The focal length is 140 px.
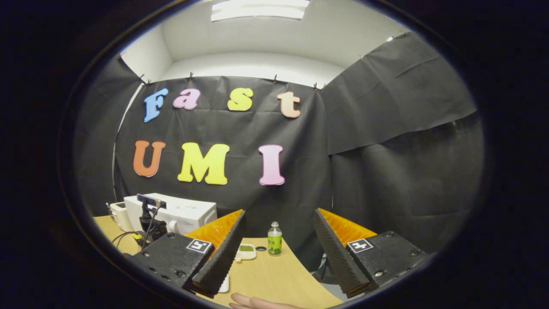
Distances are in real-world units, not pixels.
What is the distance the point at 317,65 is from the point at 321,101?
4.518 ft

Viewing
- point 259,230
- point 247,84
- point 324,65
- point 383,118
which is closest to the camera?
point 383,118

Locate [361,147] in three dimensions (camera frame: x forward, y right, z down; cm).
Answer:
(71.7, 52.7, -6.1)

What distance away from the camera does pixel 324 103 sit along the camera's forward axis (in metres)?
1.12

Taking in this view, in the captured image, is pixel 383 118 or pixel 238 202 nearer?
pixel 383 118

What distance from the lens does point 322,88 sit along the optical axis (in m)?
1.15

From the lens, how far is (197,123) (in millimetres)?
885

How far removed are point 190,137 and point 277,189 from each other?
0.76 metres

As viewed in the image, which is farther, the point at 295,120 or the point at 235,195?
the point at 295,120

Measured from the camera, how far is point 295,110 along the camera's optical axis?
3.550 feet

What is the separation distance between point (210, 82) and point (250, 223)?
1.33 m

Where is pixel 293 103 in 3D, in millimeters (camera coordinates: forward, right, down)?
(1091, 157, -521)

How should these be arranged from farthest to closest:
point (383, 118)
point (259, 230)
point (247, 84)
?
point (247, 84), point (259, 230), point (383, 118)

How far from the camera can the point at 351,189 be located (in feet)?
2.58

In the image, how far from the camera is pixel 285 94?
1.09 meters

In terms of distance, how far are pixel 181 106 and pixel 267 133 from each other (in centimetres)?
77.8

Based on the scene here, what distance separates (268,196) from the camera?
902 millimetres

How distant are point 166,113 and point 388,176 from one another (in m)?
1.58

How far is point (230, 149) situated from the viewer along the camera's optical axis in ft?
3.03

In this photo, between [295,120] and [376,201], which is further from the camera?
[295,120]

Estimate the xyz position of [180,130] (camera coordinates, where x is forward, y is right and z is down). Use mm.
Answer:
(835, -715, -222)

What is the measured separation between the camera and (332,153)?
3.288ft

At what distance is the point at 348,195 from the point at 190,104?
1413 mm
